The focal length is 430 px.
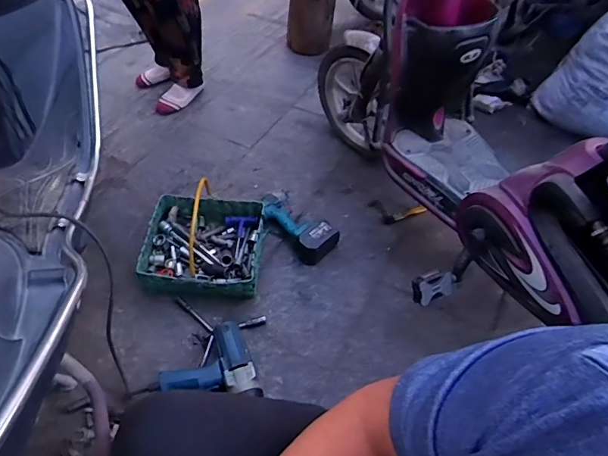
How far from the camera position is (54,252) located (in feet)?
2.518

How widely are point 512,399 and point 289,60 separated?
6.539ft

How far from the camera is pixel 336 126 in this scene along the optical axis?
5.244 ft

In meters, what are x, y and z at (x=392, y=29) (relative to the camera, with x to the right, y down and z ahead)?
(0.203, -0.460, 1.024)

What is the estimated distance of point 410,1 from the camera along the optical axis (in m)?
0.975

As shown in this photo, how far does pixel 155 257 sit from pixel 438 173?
79.1 cm

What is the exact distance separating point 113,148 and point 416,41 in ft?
3.552

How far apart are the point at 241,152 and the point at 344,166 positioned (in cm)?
37.2

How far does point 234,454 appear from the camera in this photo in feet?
1.605

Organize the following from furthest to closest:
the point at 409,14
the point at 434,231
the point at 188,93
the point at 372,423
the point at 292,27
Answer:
the point at 292,27 → the point at 188,93 → the point at 434,231 → the point at 409,14 → the point at 372,423

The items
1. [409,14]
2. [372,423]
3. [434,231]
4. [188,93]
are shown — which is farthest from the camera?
[188,93]

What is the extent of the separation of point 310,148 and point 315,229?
424 millimetres

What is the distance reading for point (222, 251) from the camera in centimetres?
121.8

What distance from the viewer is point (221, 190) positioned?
1443 millimetres

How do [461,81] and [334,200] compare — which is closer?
[461,81]

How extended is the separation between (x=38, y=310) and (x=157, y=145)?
103.0cm

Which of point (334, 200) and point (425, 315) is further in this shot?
point (334, 200)

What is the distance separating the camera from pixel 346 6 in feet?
7.318

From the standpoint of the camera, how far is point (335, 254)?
1.298 metres

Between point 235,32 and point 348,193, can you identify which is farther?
point 235,32

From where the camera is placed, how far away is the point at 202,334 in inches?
42.76

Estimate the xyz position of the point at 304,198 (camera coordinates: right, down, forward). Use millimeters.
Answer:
(-2, -100, 1440)

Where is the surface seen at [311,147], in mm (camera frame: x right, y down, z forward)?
(25, -290, 1558)
